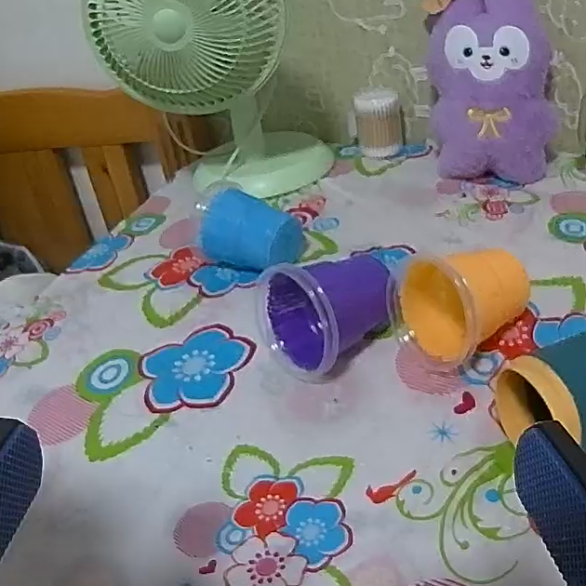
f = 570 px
Q: Relative to the purple cup at pixel x=328, y=314, how far left/right, up/down and forward/back is the blue cup at pixel x=246, y=229, using the camera's directions?
A: 5.6 centimetres left, then 5.9 centimetres up, then 13.1 centimetres forward
Q: In terms of width, is the purple cup at pixel x=328, y=314 smaller than 7 centimetres? Reply YES or NO.
A: NO
Q: In the robot's view, is the blue cup at pixel x=246, y=229 wider than 10 centimetres? Reply YES or NO.
A: NO
